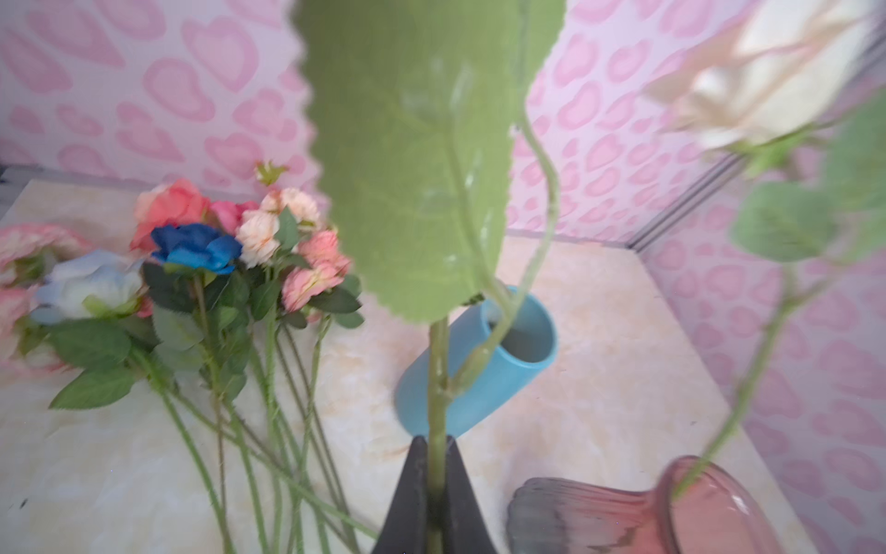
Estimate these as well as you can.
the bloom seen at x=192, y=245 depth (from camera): 303 mm
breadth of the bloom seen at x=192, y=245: 42 mm
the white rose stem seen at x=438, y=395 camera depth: 90 mm
